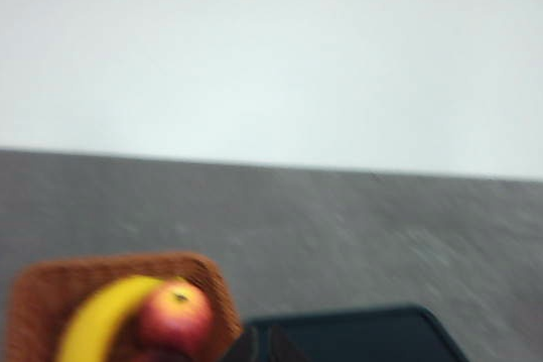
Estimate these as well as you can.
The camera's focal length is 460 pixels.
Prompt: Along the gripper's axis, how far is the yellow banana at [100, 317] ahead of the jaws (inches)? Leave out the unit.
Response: 10.2

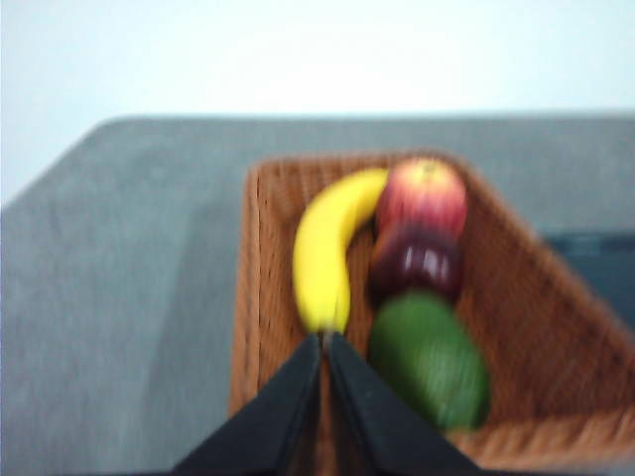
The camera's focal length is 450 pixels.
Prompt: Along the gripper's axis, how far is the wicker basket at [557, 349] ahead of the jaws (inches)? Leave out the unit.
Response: 4.2

